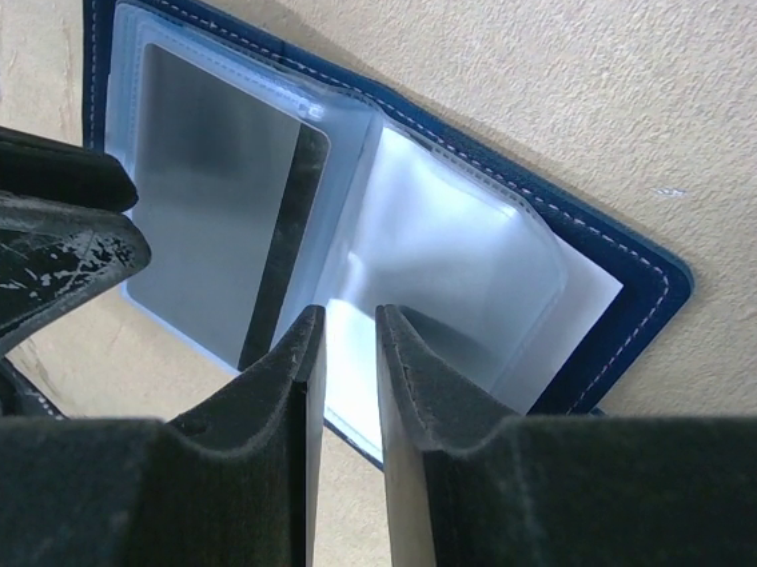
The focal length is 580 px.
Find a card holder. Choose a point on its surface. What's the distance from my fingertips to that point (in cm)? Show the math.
Where the fingertips would meet: pixel (350, 316), depth ≈ 15.0 cm
Card holder: pixel (323, 200), depth ≈ 13.6 cm
Ahead = object depth - fingertip depth = 13.6 - 15.0 = -1.4 cm
Right of the fingertips ≈ -0.6 cm
Down from the fingertips ≈ -2.8 cm
Total distance = √(ahead² + right² + down²) = √((-1.4)² + (-0.6)² + (-2.8)²) = 3.2 cm
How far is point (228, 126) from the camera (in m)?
0.140
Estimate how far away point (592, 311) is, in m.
0.120
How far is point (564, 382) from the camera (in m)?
0.130
